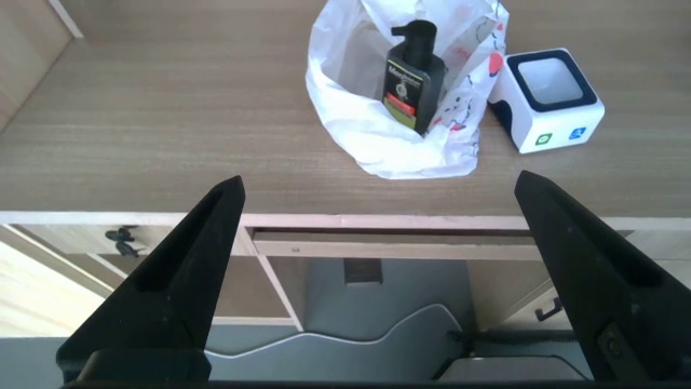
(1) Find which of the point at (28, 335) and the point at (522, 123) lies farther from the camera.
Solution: the point at (28, 335)
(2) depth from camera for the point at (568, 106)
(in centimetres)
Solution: roughly 40.5 cm
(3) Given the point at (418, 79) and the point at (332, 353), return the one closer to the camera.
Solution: the point at (418, 79)
